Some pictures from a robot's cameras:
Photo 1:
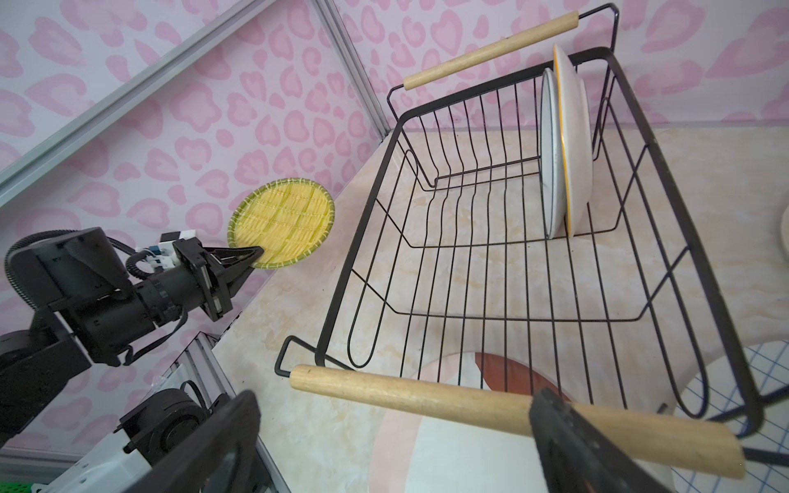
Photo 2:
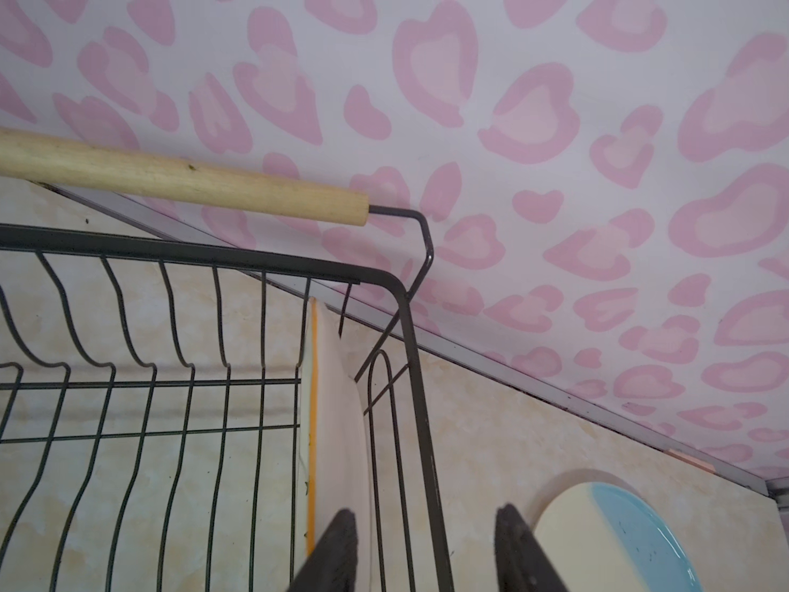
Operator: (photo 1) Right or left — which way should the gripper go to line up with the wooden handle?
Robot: Right
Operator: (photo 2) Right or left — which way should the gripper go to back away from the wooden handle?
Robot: Right
